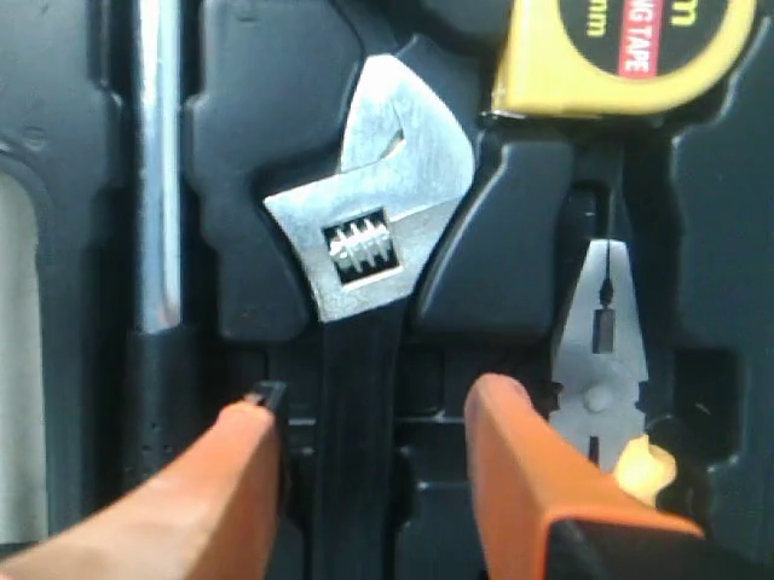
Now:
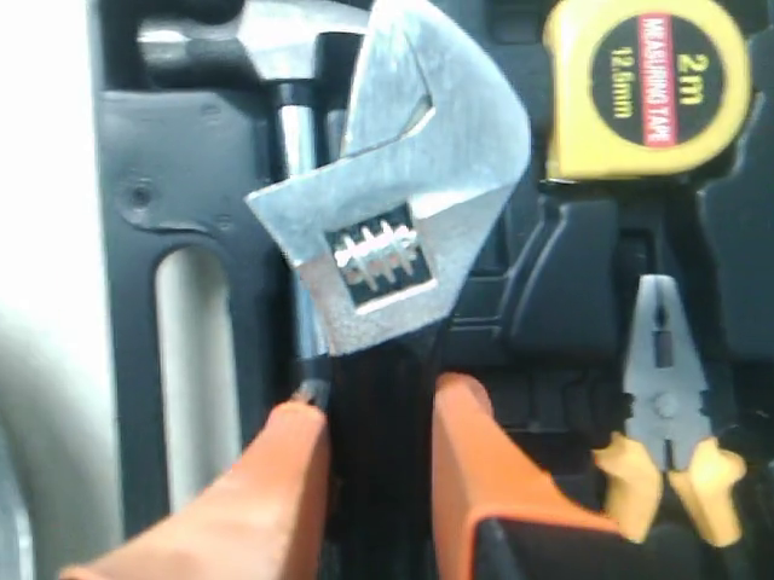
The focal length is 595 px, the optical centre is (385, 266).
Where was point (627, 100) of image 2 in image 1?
[603, 13]
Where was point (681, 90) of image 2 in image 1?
[672, 5]
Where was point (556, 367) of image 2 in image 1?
[475, 348]
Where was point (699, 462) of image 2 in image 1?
[627, 463]
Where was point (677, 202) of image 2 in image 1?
[641, 149]
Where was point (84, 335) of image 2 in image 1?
out of view
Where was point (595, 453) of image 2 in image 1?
hidden
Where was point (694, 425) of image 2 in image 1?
[627, 422]
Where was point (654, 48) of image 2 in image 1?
out of view
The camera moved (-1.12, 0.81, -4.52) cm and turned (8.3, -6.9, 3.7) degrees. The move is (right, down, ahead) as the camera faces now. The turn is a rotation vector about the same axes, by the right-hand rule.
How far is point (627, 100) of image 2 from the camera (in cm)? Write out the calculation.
Match in image 1: (603, 13)
Lens distortion: small
Without the rotation = (603, 13) rotated by (-8.3, 6.9, -3.7) degrees = (660, 84)
Disparity in x = 660 - 627 = 33 px
Pixels from centre = 660 - 385 = 275 px
Depth = (focal length * move right - pixels from centre * move ahead) / disparity = (595 * (-1.12) - 275 * (-4.52)) / 33 = (-666.4 - (-1243)) / 33 = 576.6 / 33 = 17.5 cm
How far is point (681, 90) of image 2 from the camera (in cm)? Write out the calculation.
Match in image 1: (672, 5)
Lens distortion: small
Without the rotation = (672, 5) rotated by (-8.3, 6.9, -3.7) degrees = (732, 69)
Disparity in x = 732 - 681 = 51 px
Pixels from centre = 732 - 385 = 347 px
Depth = (focal length * move right - pixels from centre * move ahead) / disparity = (595 * (-1.12) - 347 * (-4.52)) / 51 = (-666.4 - (-1568.44)) / 51 = 902.04 / 51 = 17.7 cm
